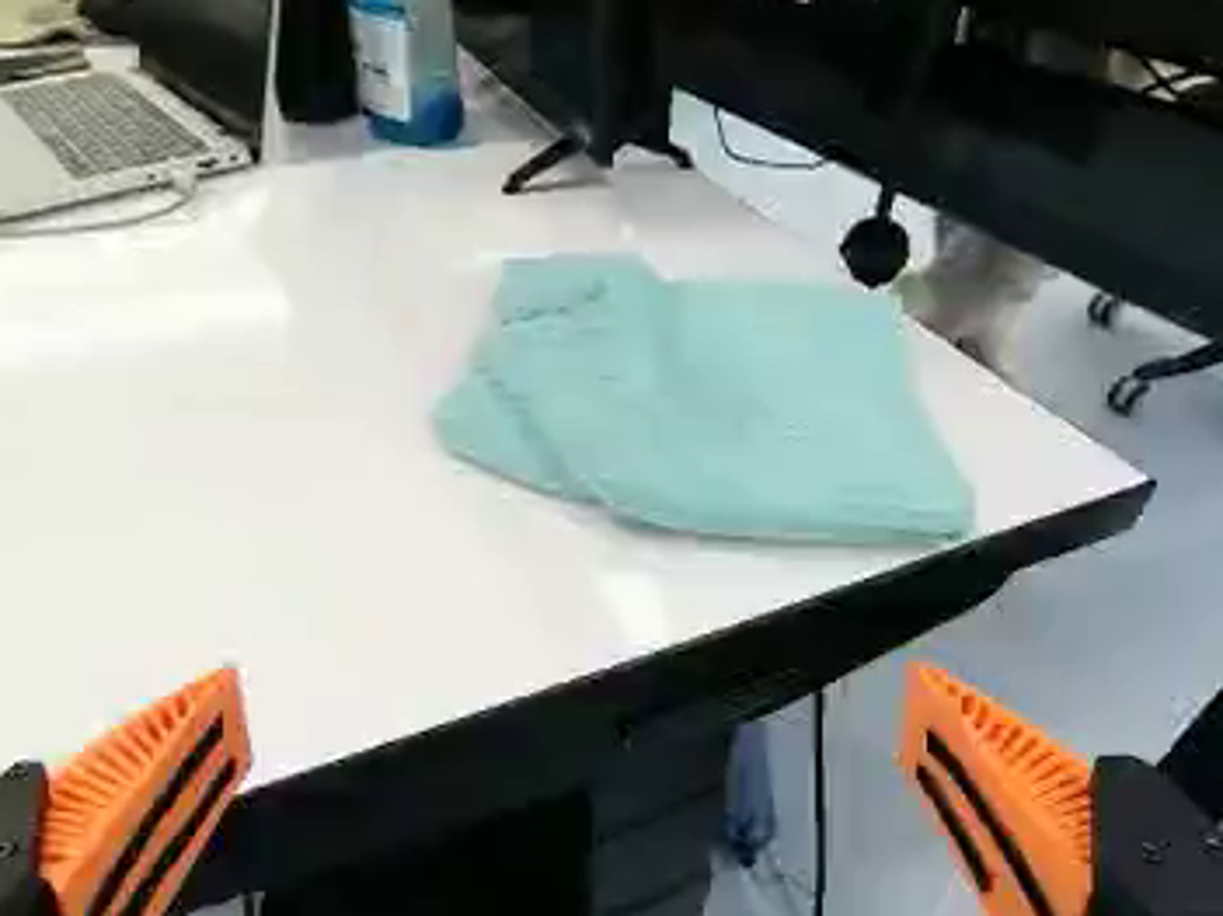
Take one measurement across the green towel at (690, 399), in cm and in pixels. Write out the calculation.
Real size ≈ 21.9 cm
Edge pixels: (471, 370), (933, 432)
Size in the image = sqrt((933 - 471)^2 + (432 - 370)^2) = 466 px
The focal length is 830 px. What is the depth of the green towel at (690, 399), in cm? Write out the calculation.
Depth = focal length * real size / size in the image = 830 * 21.9 / 466 = 39.0 cm
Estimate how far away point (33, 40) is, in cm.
98.7
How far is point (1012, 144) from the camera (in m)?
0.538
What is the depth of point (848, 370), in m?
0.416
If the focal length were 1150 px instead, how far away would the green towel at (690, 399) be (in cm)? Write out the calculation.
Depth = focal length * real size / size in the image = 1150 * 21.9 / 466 = 54.0 cm
